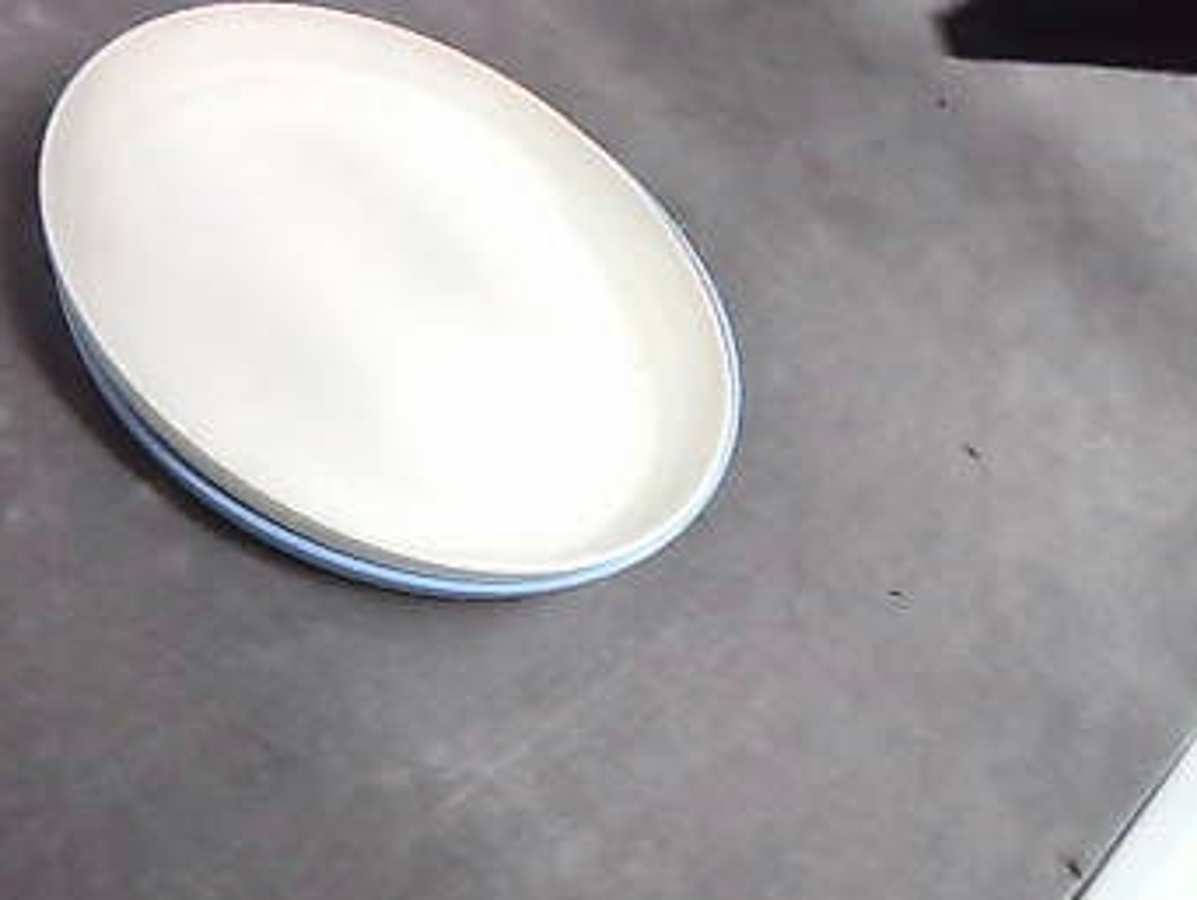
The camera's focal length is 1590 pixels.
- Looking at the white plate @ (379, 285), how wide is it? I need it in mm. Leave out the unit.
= 208
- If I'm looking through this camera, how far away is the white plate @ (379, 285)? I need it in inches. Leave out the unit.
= 19.3
